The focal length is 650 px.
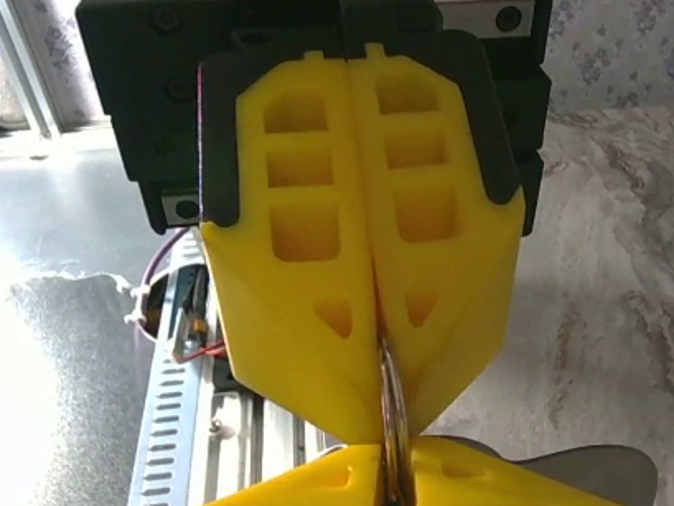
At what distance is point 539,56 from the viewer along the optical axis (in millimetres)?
149

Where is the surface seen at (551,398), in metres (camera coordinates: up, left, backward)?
(-0.108, -0.160, -0.472)

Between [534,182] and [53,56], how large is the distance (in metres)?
0.714

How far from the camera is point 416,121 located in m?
0.107

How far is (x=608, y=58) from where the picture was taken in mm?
775

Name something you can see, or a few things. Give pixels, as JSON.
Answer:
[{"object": "keyring", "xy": [389, 401]}]

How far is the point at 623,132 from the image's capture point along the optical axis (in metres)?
0.721

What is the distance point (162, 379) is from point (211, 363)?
0.039 metres

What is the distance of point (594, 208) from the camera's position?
2.052 feet

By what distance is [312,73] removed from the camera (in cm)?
11.3

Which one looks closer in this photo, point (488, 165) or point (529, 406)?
point (488, 165)

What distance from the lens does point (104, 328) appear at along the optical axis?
555 mm

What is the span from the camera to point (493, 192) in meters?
0.100

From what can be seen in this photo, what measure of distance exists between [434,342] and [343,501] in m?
0.026

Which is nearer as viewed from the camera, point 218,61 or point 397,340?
point 397,340

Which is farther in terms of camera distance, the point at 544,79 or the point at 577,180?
the point at 577,180

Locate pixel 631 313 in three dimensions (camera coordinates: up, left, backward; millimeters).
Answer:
(-52, -249, -525)

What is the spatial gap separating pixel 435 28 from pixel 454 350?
6.6 cm
